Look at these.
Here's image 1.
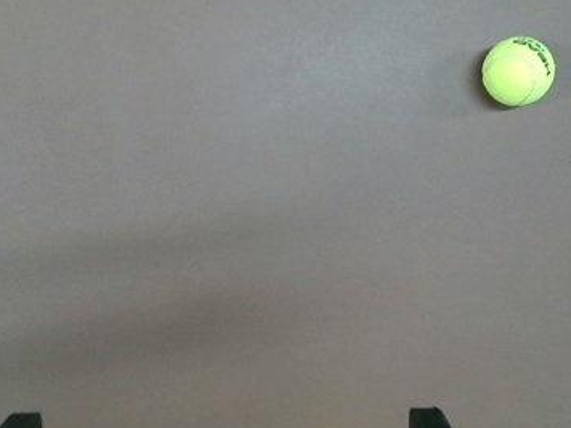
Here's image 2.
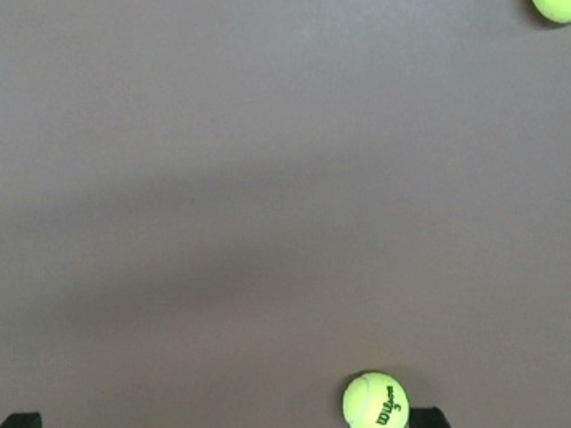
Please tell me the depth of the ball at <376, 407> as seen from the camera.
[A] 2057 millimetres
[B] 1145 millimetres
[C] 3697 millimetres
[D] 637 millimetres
D
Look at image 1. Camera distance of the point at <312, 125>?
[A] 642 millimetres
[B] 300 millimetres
A
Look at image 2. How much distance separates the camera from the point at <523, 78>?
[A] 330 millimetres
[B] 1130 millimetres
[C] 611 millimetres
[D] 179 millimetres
C
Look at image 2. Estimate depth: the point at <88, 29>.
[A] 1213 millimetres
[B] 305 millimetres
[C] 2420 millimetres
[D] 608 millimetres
D
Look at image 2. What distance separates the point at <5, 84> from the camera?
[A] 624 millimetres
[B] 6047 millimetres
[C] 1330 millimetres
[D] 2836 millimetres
A
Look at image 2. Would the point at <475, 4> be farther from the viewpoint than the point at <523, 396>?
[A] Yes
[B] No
B
